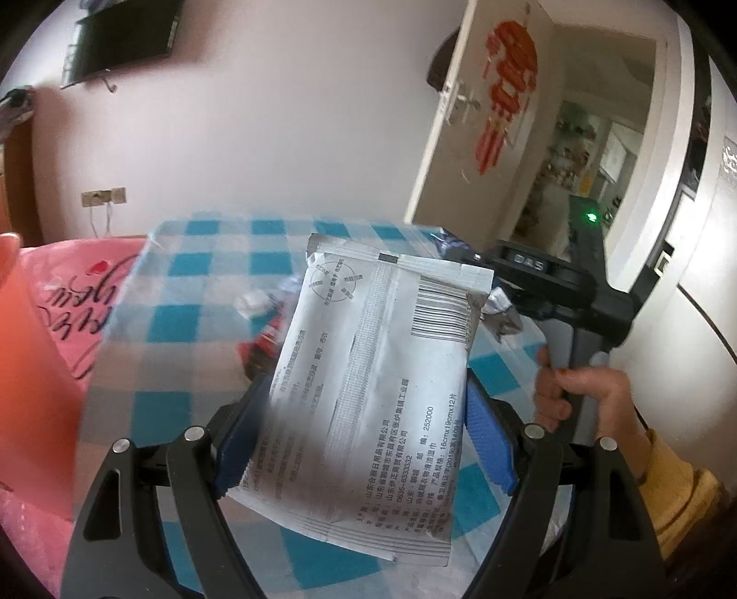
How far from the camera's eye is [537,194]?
2.947 metres

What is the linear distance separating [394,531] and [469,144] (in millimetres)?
1388

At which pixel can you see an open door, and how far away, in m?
[484,115], 1.027 m

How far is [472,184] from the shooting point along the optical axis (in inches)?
50.60

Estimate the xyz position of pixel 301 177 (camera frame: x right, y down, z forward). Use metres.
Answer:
(-0.327, -0.643, 1.346)

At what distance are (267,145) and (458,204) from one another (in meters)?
1.004

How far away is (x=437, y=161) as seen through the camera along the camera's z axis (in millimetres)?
1079

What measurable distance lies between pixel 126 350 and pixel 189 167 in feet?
4.380

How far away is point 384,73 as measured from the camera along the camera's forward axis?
3.537ft

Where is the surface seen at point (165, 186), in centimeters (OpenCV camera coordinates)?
(-103.7, -59.5, 110.9)

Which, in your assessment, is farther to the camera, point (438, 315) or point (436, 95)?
point (436, 95)

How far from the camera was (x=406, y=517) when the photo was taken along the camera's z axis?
0.253ft

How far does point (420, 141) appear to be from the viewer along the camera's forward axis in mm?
1379

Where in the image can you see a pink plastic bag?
[78, 300]

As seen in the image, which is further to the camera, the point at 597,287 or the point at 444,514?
the point at 597,287

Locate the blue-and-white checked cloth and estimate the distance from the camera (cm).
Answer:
(203, 277), 30.1 cm

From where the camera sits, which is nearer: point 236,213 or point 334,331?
point 334,331

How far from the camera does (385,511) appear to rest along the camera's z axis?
7.9 cm

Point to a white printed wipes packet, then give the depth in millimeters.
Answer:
[369, 392], 103 millimeters

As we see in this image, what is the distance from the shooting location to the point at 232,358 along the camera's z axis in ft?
0.752

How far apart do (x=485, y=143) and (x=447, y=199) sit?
1.202ft
